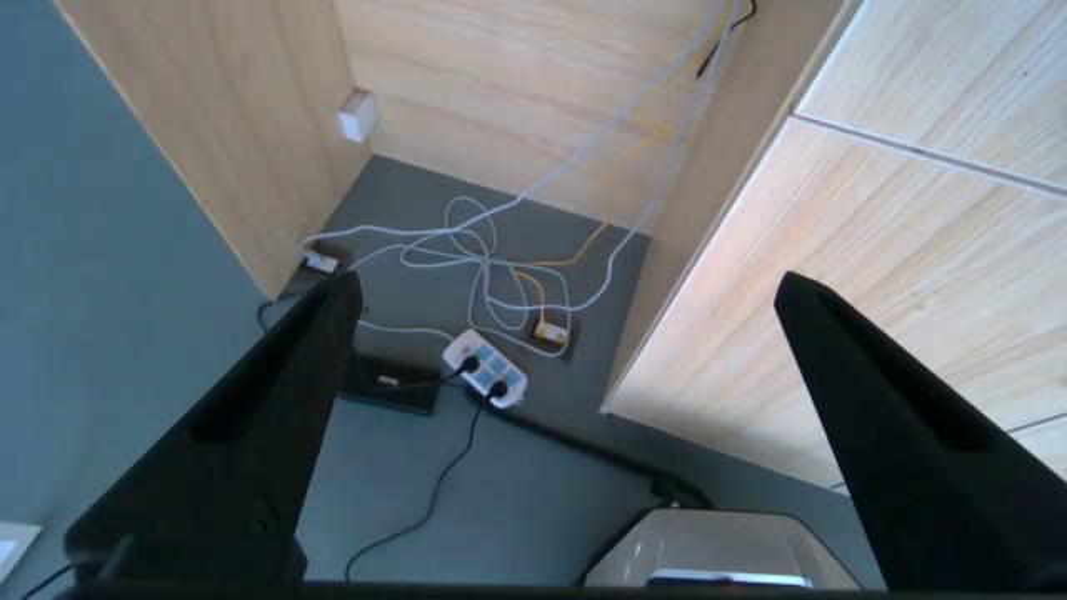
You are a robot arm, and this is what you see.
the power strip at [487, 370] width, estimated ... 0.089 metres
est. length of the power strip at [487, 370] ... 0.183 metres
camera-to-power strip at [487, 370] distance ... 1.092 metres
